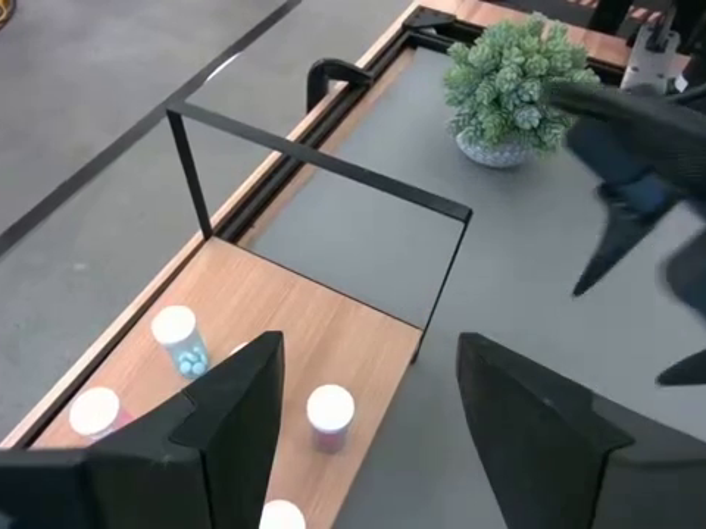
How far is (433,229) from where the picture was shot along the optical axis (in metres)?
0.482

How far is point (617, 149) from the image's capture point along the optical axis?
8.66 inches

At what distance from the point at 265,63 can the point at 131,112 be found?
59.6 cm

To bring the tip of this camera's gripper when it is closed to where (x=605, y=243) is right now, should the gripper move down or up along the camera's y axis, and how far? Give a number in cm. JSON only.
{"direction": "up", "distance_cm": 3.1}

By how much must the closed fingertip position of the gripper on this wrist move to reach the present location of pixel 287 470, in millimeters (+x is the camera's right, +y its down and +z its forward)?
(-47, 113, 192)

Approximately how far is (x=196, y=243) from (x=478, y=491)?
1.033ft

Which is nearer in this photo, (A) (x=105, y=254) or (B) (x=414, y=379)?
(B) (x=414, y=379)

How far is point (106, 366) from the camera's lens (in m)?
0.332

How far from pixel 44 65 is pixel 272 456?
8.125 ft

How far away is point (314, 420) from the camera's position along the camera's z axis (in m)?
0.264

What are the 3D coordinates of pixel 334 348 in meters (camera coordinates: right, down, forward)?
(-0.014, 0.063, 0.353)

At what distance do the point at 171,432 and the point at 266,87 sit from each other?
2051mm

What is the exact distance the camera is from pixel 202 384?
0.251ft

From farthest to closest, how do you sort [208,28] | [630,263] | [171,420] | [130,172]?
[208,28]
[130,172]
[630,263]
[171,420]

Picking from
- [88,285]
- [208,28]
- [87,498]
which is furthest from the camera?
[208,28]

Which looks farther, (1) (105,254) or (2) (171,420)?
(1) (105,254)

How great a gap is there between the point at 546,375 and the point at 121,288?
148.6 cm

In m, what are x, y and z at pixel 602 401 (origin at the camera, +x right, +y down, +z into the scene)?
(0.037, 0.021, 0.073)

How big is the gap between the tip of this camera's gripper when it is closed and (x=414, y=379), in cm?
29.3

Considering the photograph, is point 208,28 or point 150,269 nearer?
point 150,269

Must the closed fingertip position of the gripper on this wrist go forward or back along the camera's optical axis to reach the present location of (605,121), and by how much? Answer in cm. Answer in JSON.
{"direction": "forward", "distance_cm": 11.0}

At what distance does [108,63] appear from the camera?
6.577ft

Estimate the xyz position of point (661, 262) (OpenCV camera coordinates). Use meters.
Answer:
(0.296, -0.002, 0.471)

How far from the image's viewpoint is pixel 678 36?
649 millimetres

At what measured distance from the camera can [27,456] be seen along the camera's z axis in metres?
0.034

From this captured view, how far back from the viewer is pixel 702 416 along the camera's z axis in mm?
385

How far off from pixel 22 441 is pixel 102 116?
1.804 meters
